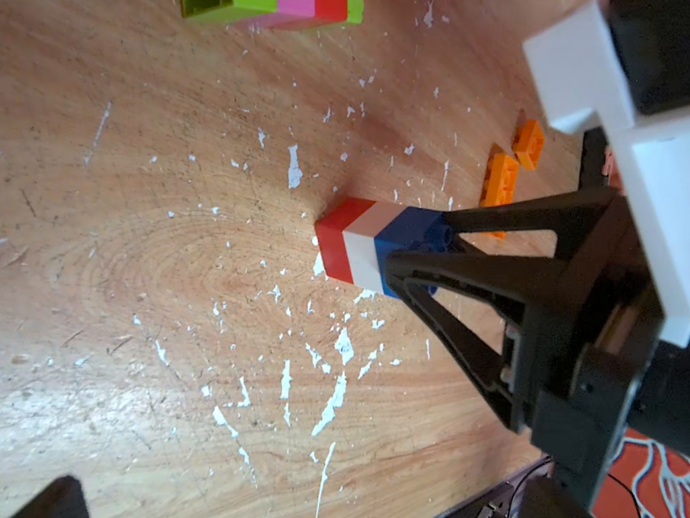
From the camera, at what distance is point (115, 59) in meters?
0.143

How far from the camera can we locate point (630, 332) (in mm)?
142

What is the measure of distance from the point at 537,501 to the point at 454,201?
0.914 feet

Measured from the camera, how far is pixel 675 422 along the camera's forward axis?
0.159 meters

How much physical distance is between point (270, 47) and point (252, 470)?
195 mm

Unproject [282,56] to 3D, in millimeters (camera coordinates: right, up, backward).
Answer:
(-29, 86, -199)

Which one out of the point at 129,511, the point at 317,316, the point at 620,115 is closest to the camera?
the point at 620,115

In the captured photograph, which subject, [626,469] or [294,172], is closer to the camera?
[294,172]

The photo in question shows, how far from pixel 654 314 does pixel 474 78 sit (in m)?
0.250

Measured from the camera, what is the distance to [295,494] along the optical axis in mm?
266

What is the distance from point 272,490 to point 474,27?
313mm

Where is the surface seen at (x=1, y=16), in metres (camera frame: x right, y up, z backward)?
(-0.098, 0.065, -0.117)

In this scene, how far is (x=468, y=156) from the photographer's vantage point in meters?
0.357

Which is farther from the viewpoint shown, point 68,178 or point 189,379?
point 189,379

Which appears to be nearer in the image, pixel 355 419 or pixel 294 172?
pixel 294 172

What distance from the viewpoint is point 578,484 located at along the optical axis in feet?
0.522

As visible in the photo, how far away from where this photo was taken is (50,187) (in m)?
0.135

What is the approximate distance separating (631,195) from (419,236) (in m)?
0.101

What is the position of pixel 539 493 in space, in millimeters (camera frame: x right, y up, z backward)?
(36, -41, -91)

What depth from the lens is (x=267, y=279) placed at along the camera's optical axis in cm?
21.7

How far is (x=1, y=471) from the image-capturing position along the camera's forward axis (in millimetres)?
140

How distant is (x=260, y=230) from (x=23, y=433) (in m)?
0.116

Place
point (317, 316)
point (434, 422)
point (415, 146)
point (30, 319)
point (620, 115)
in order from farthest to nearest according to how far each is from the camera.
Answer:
point (434, 422)
point (415, 146)
point (317, 316)
point (30, 319)
point (620, 115)
